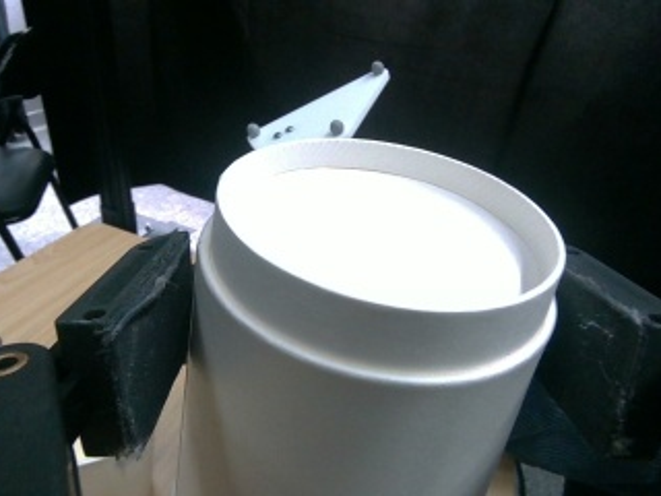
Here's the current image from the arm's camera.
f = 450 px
So how far away from us is point (73, 261) in this picture, in mm? No need to be exact.

556

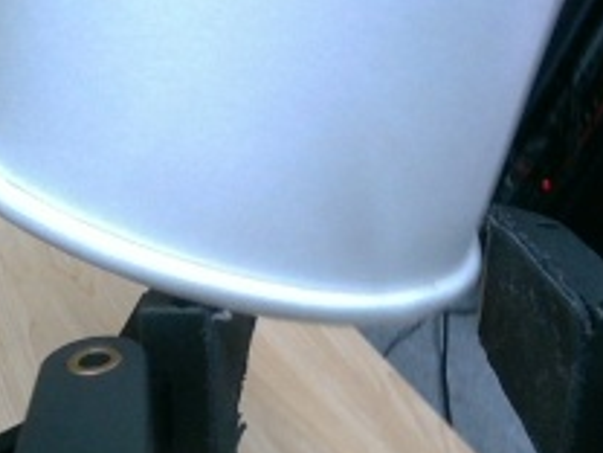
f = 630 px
So how far away from us is point (62, 143) in this picture, in mm? No need to be exact.

70

